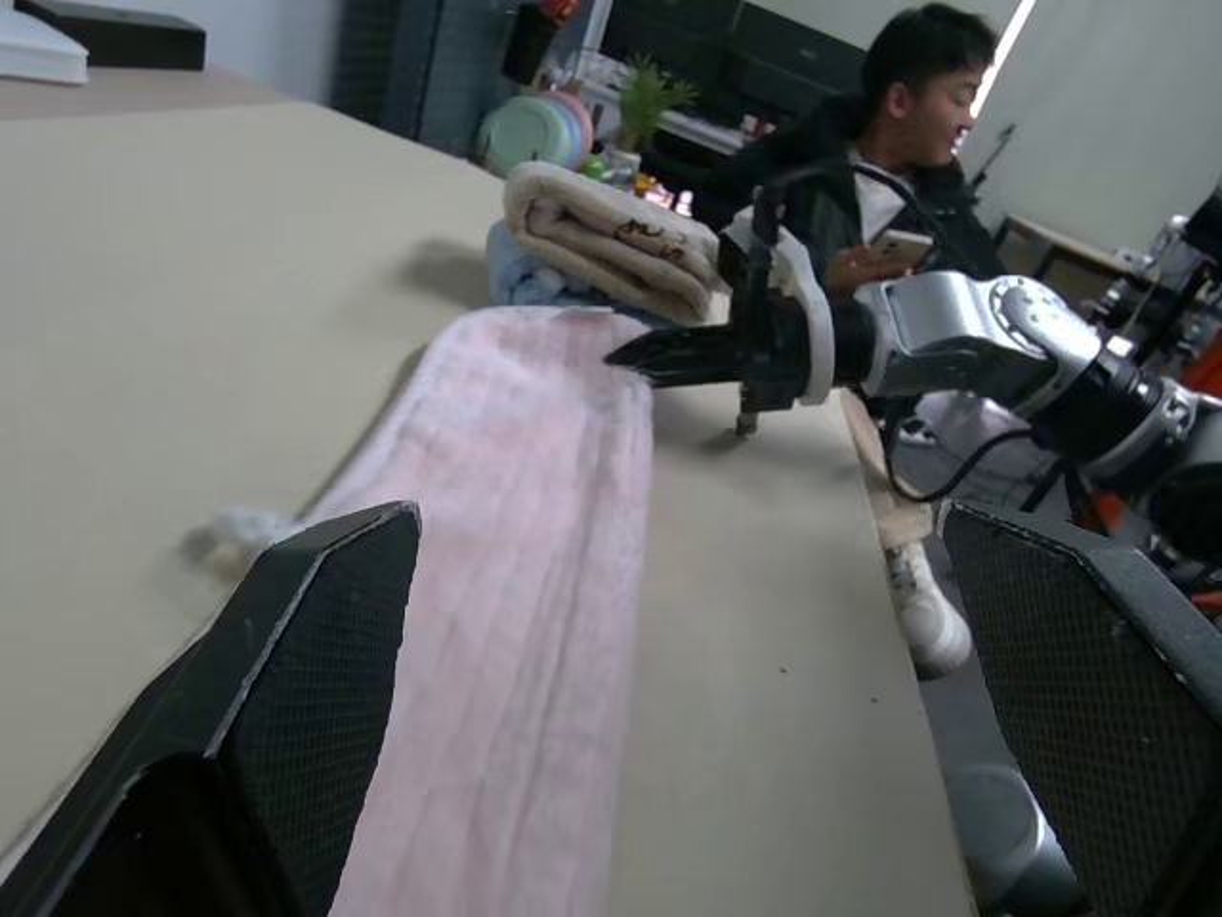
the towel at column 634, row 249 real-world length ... 0.145 m
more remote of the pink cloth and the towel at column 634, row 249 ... The towel
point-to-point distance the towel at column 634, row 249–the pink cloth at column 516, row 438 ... 0.191 m
